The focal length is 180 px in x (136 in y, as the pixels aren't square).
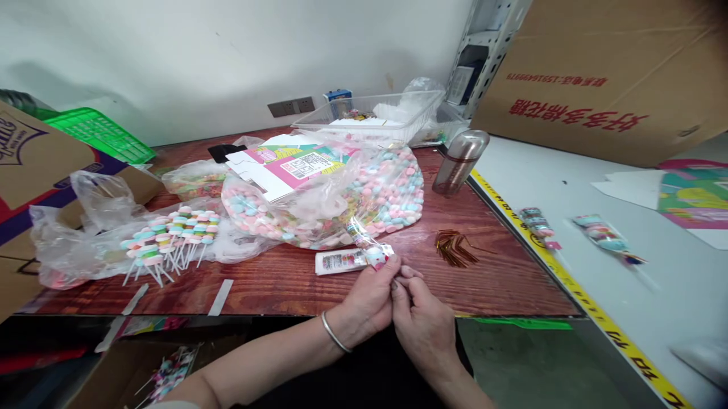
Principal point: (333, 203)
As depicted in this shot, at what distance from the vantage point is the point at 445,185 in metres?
0.460

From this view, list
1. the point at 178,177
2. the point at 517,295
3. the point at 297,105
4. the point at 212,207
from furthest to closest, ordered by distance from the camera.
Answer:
the point at 297,105, the point at 178,177, the point at 212,207, the point at 517,295

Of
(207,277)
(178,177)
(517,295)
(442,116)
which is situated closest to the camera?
(517,295)

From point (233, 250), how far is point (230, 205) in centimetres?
14.6

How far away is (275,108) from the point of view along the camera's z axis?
1.003 meters

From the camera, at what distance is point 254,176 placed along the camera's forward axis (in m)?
0.434

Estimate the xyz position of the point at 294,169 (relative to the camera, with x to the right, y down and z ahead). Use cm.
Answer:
(-10.0, -11.3, 45.5)

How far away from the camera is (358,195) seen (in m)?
0.436

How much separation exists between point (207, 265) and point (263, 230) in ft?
0.661

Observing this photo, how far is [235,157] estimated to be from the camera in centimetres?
48.4

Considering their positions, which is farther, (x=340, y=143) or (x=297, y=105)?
(x=297, y=105)

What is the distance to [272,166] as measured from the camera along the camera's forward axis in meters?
0.461

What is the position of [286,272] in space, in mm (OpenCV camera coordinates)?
(-105, 204, 397)

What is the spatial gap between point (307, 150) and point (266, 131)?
758 mm

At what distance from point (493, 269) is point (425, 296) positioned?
0.693ft

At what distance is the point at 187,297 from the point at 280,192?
371 millimetres

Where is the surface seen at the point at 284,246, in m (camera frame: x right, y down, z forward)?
(-0.122, 0.144, 0.447)

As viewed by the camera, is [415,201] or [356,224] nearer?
[356,224]

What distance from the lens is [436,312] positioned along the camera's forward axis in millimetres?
208

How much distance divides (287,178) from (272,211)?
11.6cm

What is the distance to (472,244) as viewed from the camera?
368 millimetres

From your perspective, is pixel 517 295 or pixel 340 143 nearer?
pixel 517 295

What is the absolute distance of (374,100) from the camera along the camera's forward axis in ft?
2.693
